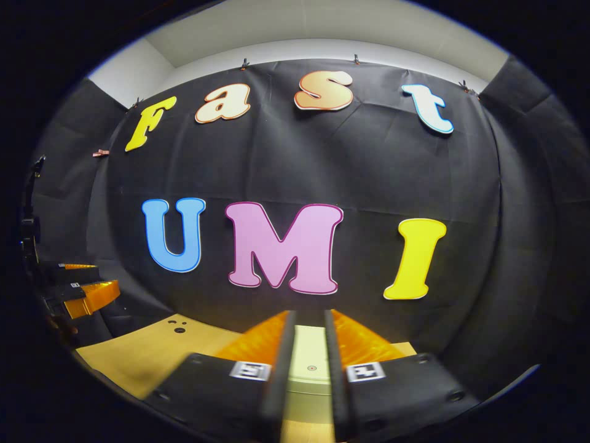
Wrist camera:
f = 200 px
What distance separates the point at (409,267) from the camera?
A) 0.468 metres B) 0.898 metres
A
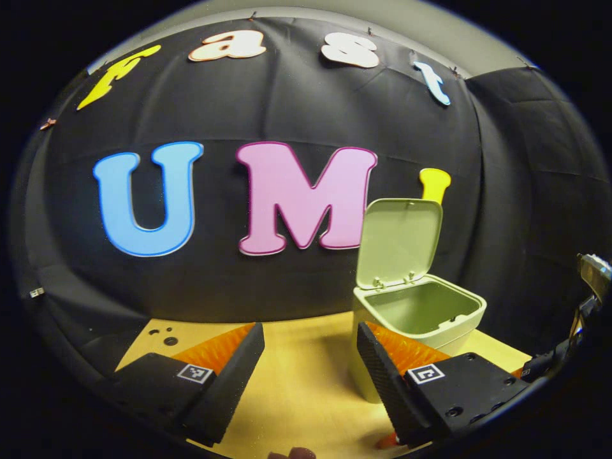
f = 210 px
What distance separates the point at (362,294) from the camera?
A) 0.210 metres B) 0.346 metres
B
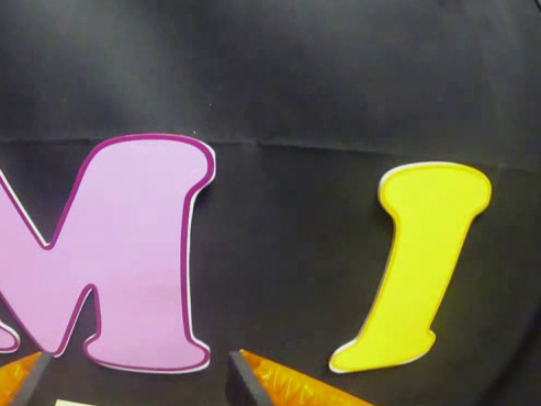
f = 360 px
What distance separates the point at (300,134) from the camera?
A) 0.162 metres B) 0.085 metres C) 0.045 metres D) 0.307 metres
D
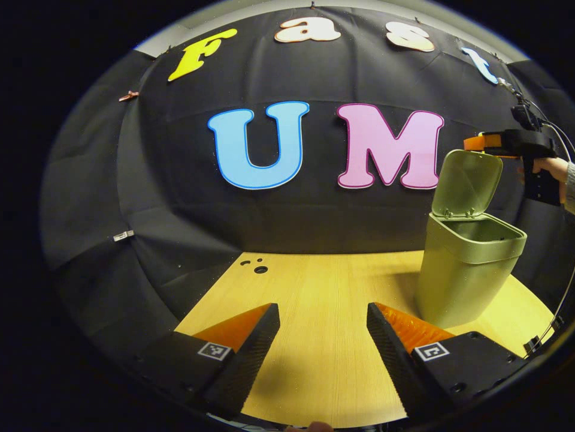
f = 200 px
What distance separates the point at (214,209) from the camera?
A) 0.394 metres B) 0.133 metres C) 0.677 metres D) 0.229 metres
C
